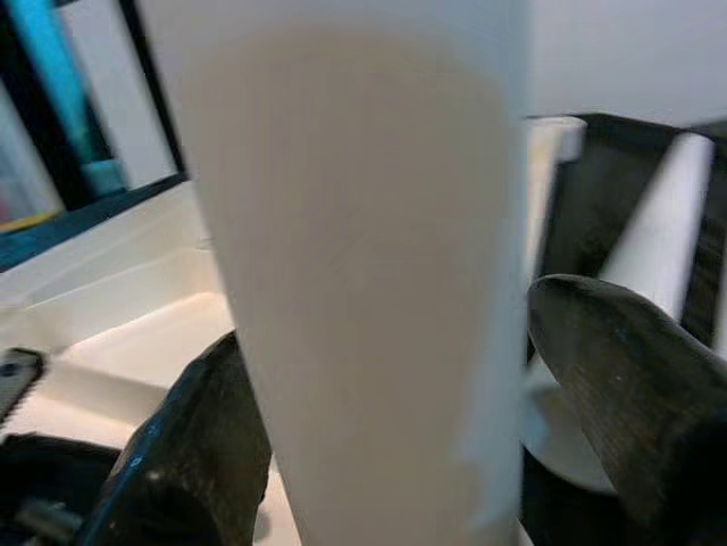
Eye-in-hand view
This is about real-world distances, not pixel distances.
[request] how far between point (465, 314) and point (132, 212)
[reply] 376 mm
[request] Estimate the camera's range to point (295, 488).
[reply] 74 mm
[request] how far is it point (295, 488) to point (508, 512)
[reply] 35 mm
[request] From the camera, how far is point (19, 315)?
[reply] 265 mm
